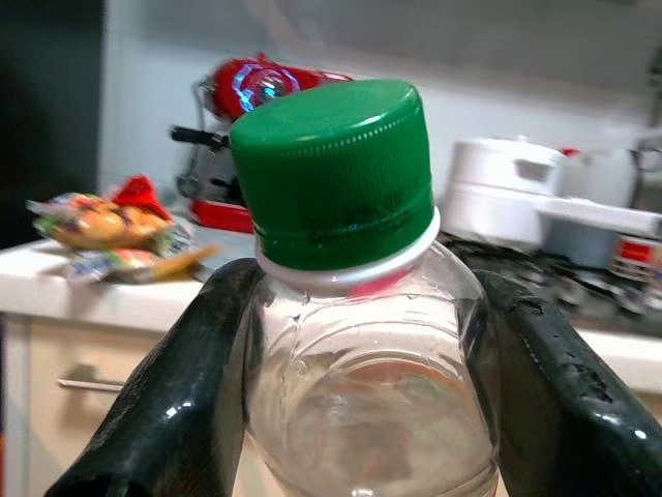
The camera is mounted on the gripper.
Q1. Quick check: width of the green cap?
A1. For the green cap, the width is 29 mm.

Q2. Depth estimate for the metal drawer handle, please.
A2. Seen from the camera, the metal drawer handle lies at a depth of 359 mm.

